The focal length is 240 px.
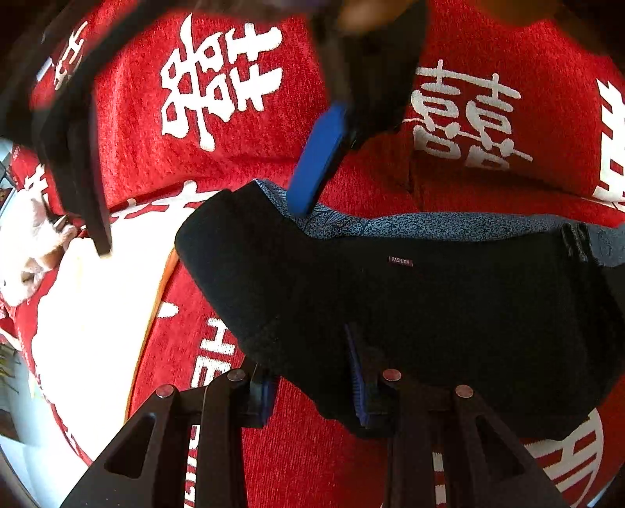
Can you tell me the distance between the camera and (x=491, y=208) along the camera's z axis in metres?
0.229

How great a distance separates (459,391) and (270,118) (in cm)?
30.0

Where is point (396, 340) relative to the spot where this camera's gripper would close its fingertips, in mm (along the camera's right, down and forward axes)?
(55, 15, 20)

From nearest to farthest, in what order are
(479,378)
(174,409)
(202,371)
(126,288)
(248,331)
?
1. (174,409)
2. (248,331)
3. (479,378)
4. (202,371)
5. (126,288)

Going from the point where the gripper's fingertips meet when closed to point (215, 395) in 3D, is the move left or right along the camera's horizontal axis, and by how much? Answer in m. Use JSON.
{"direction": "left", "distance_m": 0.032}

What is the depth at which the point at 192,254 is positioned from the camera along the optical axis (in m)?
0.081

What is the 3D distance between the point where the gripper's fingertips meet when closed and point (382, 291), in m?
0.067

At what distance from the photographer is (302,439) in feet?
0.447

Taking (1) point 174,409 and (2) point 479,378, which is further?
(2) point 479,378

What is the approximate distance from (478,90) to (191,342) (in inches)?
16.06

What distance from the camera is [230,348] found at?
17.9 cm

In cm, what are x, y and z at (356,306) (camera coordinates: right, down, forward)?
(2.9, 2.8, 16.5)

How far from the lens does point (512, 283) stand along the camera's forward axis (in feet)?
0.490

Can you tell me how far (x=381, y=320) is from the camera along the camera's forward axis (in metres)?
0.160

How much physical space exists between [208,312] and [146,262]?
0.405 feet

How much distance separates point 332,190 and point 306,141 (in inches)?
2.74

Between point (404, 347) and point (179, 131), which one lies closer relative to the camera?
point (404, 347)

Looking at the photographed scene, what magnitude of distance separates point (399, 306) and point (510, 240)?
0.135 meters

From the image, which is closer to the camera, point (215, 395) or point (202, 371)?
point (215, 395)

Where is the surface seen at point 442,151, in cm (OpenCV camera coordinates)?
(15.0, -13.4, 23.3)

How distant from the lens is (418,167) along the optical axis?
0.846 ft

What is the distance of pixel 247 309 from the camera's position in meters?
0.083

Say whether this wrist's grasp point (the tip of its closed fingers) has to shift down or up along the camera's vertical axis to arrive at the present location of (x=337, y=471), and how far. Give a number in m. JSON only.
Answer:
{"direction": "down", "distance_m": 0.105}

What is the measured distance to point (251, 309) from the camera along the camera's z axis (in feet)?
0.274

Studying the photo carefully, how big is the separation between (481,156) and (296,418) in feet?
1.068

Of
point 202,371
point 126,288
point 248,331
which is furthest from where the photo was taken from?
point 126,288

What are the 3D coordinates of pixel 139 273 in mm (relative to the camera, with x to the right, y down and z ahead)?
(-210, 9, 234)
